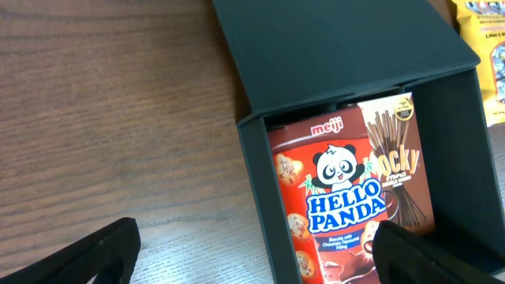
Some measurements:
1. Teleop check — nudging the hand 2 inches forward, would it still be short of the Hello Panda box at column 349, row 166? Yes or no?
yes
2. Teleop check — nudging the hand 20 inches forward, would it still be short of the yellow pack at column 481, row 15? Yes or no?
no
3. Measure how far the yellow pack at column 481, row 15 sits above or below the gripper's centerline in the wrist view. In inches, please. Round it.
The vertical component of the yellow pack at column 481, row 15's offset from the gripper axis, in the wrist image, is 3 inches up.
